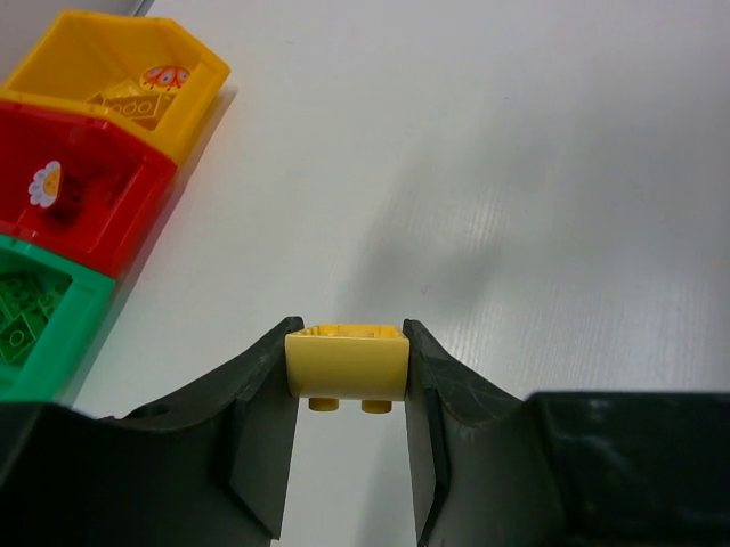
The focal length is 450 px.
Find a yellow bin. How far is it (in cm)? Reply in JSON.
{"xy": [138, 73], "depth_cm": 49.1}
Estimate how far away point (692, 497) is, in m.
0.029
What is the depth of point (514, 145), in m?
0.387
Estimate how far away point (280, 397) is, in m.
0.110
